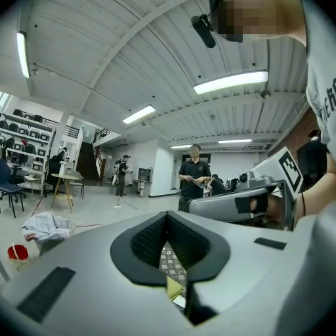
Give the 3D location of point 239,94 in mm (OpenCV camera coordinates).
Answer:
(1529, -1541, 1508)

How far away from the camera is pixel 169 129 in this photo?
3.60 meters

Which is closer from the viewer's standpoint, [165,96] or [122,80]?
[122,80]

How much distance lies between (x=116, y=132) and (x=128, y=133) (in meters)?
0.54

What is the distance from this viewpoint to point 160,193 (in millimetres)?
4647

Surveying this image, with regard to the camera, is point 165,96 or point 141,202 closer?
point 165,96

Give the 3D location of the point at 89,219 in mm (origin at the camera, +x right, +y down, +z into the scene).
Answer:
(-1422, 962, 1384)

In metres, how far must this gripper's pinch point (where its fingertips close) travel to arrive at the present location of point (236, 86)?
2.44

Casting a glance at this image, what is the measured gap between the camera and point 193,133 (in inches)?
148.31

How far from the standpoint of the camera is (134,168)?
4858 mm

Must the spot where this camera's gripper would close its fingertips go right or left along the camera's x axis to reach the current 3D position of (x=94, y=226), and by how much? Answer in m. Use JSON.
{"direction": "left", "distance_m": 1.210}

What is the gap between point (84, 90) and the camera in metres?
1.57

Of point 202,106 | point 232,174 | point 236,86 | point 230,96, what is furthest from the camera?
point 232,174

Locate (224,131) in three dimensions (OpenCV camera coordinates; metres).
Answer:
(2.012, -1.313, 3.136)

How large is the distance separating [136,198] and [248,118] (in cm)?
459.4

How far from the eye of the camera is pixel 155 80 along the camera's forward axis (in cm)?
153.5

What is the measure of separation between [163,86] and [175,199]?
4.17 meters

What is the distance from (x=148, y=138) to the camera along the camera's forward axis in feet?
15.19

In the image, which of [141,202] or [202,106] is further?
[141,202]

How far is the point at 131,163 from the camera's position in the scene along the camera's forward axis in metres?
5.03

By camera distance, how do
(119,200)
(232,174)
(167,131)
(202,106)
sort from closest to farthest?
(202,106) < (119,200) < (167,131) < (232,174)

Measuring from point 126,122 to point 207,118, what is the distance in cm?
236.0

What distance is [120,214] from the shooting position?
6.486 ft

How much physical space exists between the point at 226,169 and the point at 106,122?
226.69 inches

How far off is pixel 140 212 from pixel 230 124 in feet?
12.19

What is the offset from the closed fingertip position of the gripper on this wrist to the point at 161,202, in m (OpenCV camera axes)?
(-0.243, 1.288, 3.601)

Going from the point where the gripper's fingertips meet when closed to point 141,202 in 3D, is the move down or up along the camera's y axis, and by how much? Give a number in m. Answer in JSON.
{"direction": "down", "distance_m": 1.155}
